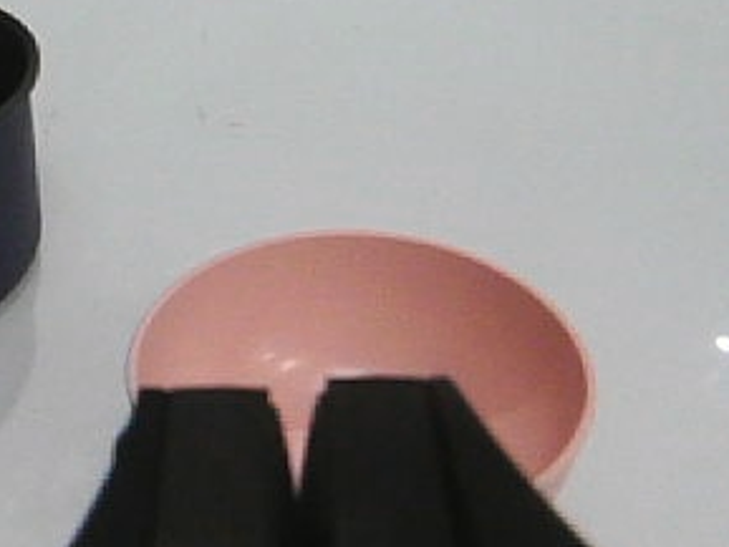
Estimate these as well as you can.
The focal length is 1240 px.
Is the surface at [346, 492] or is the surface at [445, 81] the farther one from the camera?
=> the surface at [445, 81]
Camera distance of the surface at [609, 28]?
=> roughly 0.719 meters
Judging by depth only, is the surface at [127, 457] nearer to the viewer than the surface at [467, 381]? Answer yes or no.
=> yes
the surface at [619, 218] or the surface at [268, 1] nearer to camera
=> the surface at [619, 218]
